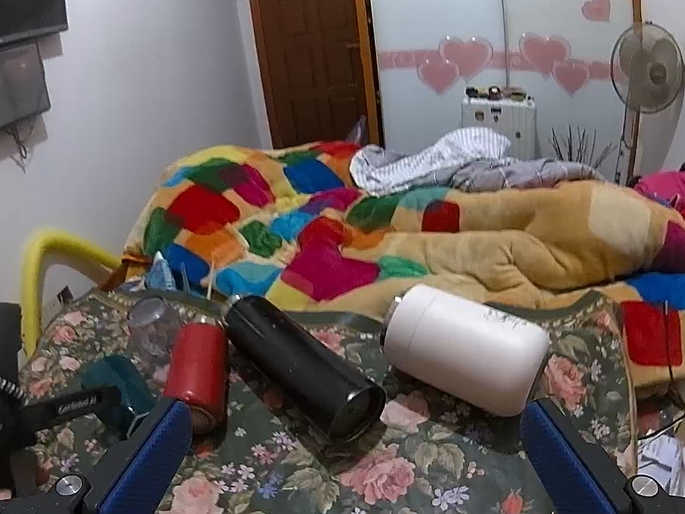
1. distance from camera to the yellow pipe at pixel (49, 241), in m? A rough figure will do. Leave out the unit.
1.12
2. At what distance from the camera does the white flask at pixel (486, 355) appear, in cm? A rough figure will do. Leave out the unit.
30
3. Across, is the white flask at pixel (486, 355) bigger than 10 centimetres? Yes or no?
No.
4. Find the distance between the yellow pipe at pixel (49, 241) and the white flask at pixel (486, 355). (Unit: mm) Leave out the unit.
1500
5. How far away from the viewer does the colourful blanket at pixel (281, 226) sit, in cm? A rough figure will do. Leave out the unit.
91
